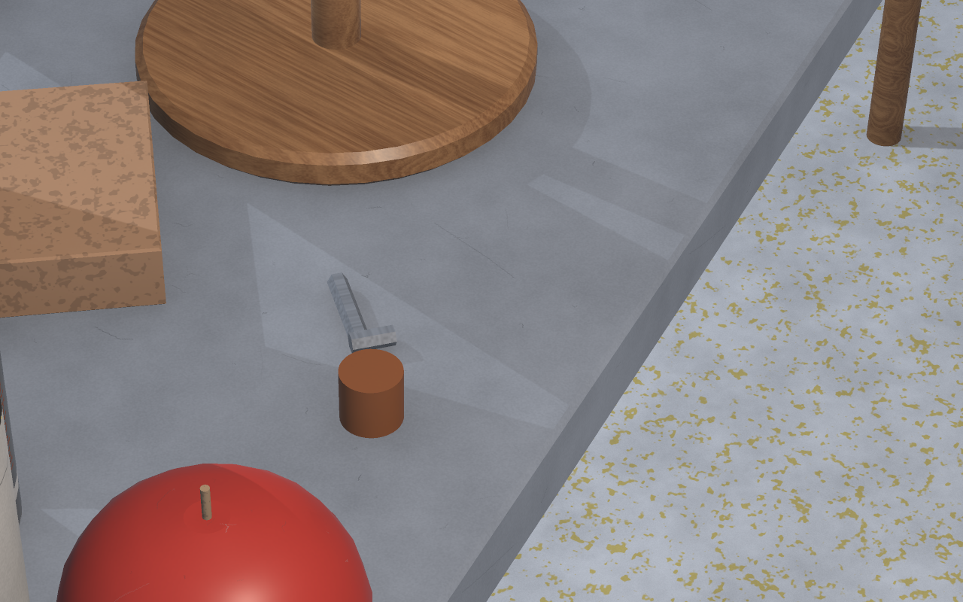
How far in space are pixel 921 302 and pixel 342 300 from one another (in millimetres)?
1177

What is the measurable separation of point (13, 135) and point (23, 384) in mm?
101

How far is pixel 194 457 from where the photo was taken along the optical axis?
79.6 centimetres

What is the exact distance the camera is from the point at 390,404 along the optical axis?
2.613 feet

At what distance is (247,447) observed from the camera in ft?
2.624

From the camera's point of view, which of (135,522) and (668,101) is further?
(668,101)

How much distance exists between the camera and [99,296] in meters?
0.843

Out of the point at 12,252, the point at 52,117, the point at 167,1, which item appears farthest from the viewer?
the point at 167,1

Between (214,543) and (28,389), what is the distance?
0.574ft

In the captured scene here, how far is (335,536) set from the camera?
0.683 m

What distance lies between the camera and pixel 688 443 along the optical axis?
6.040ft

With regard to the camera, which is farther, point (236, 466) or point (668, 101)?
point (668, 101)

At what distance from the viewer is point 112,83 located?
0.900 m

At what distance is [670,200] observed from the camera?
0.894 m

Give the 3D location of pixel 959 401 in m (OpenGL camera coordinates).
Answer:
(0.342, -0.072, -1.878)

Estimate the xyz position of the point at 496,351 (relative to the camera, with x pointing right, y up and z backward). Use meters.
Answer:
(0.005, -0.016, -0.834)

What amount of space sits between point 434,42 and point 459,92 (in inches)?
1.24

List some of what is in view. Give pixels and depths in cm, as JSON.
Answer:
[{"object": "hex key", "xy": [356, 320], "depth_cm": 83.6}]
